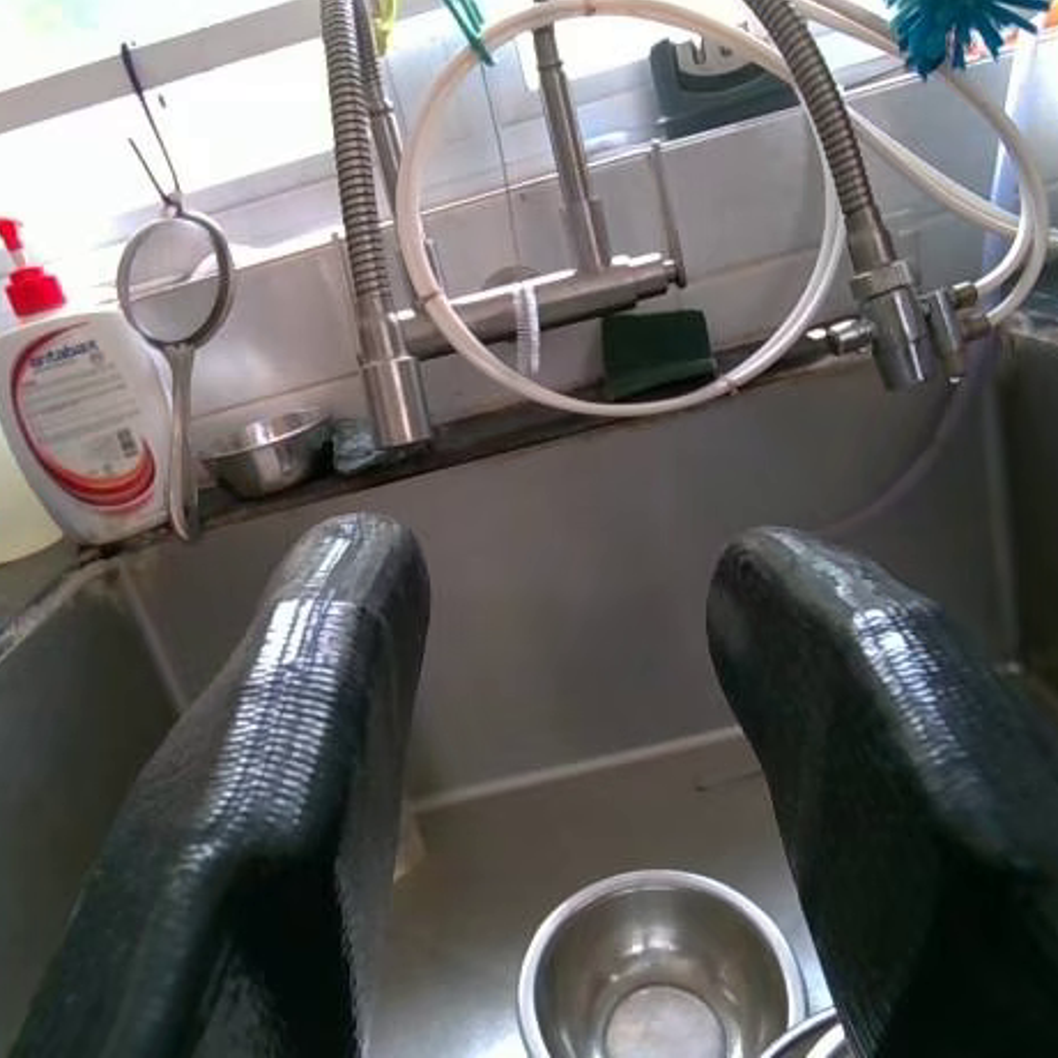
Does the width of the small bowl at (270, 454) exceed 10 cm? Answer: Nope
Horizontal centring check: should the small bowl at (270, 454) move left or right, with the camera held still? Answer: Right
